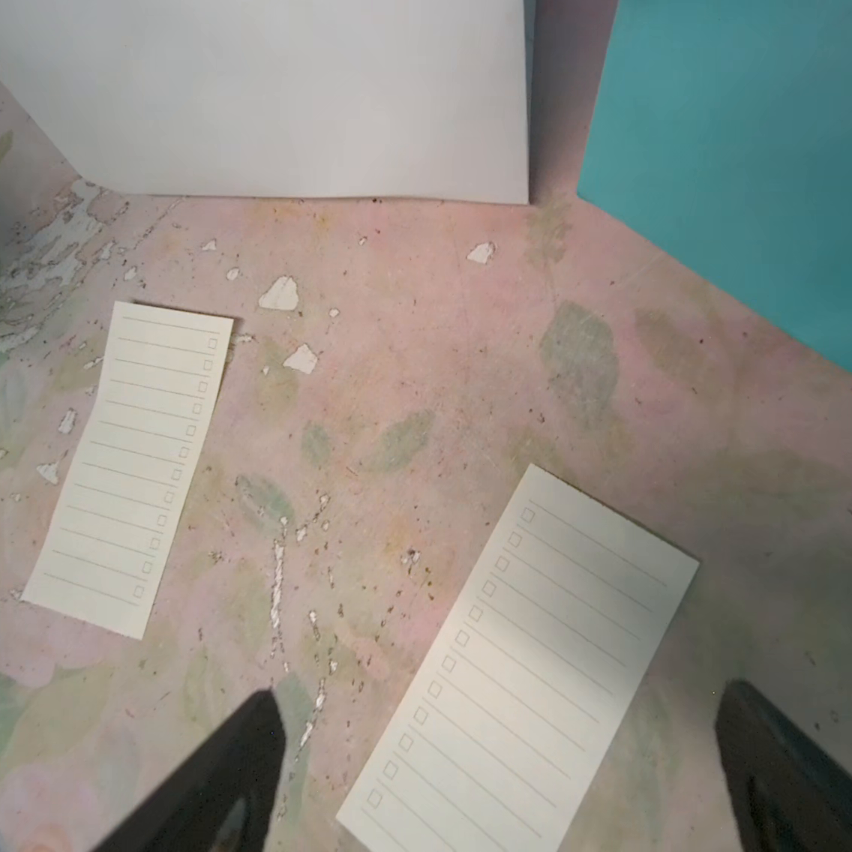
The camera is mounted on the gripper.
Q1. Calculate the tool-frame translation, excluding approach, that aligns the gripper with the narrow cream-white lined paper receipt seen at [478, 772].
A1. 0.5 cm to the left / 9.9 cm down.

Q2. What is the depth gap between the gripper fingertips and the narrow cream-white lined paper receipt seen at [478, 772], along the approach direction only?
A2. Around 4.7 cm.

